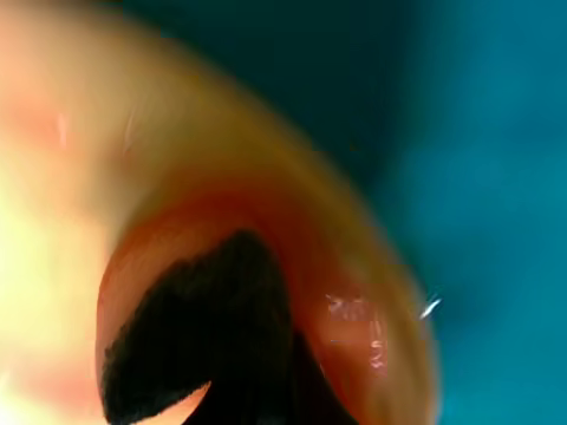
What distance separates the sponge @ (221, 313) from the camera (inches)? Answer: Roughly 3.2 inches.
what depth is the plate @ (2, 177) at
Measure in inches. Answer: Maybe 3.5 inches.
Please give distance of the sponge @ (221, 313) from the plate @ (2, 177). Measure in inches. Answer: Best guess: 2.4 inches.
